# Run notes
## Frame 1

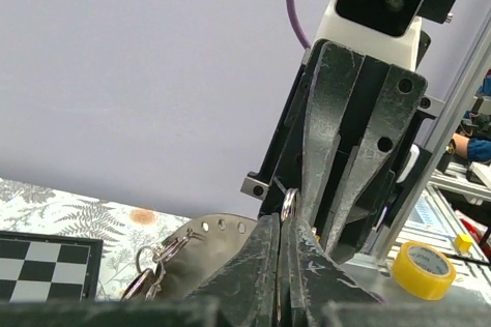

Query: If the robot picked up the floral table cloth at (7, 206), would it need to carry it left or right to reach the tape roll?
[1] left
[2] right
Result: 2
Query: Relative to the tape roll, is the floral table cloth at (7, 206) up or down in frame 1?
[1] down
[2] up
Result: 2
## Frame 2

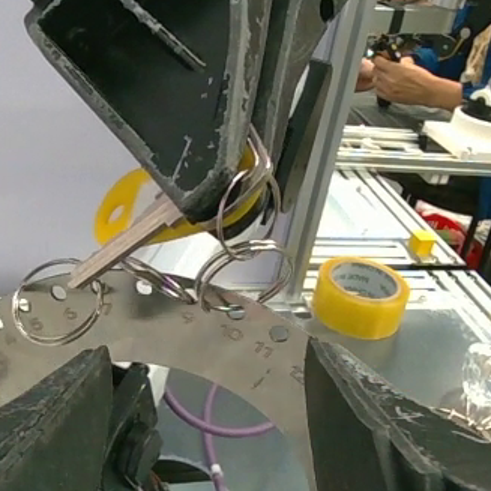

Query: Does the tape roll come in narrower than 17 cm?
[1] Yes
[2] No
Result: 1
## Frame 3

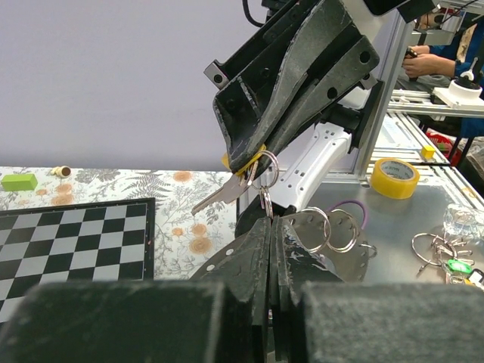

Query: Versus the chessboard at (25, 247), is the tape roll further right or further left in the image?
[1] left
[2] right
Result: 2
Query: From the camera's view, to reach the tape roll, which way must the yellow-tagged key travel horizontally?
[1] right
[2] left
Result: 1
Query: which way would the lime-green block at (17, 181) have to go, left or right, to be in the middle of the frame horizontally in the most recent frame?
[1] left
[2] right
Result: 2
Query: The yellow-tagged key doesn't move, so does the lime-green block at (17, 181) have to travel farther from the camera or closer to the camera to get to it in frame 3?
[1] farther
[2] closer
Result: 2
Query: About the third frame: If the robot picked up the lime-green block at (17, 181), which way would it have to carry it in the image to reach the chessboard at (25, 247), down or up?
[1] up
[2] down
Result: 2
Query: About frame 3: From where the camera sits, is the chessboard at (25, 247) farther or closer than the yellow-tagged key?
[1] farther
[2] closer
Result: 1
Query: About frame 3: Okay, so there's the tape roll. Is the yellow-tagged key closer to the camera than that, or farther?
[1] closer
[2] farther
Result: 1
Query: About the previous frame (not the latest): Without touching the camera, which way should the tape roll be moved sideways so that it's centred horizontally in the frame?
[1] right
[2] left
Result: 2
